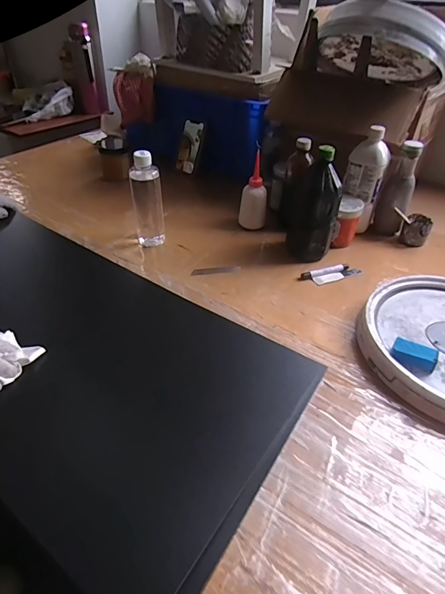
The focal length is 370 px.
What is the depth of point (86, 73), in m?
1.278
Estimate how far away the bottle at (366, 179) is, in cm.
81.1
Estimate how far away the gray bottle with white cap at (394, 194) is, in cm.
82.5
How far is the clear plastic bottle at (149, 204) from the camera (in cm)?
75.4
